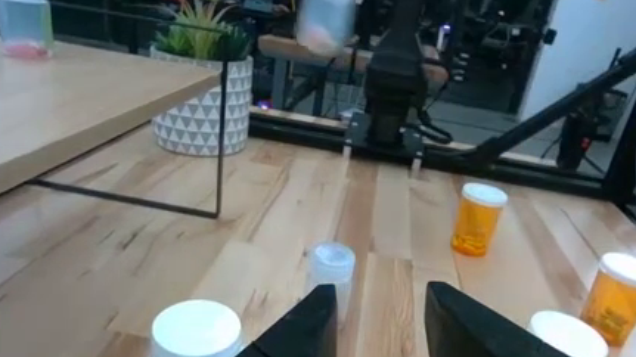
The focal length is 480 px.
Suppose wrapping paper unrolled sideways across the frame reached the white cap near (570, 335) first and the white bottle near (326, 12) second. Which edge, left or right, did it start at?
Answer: right
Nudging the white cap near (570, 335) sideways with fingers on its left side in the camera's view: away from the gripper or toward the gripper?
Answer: away from the gripper
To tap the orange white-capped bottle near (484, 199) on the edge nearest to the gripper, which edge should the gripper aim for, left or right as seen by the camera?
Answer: left
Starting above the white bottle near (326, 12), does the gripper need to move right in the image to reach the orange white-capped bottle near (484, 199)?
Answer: yes
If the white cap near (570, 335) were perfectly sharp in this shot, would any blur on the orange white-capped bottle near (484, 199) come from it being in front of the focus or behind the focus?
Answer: behind the focus
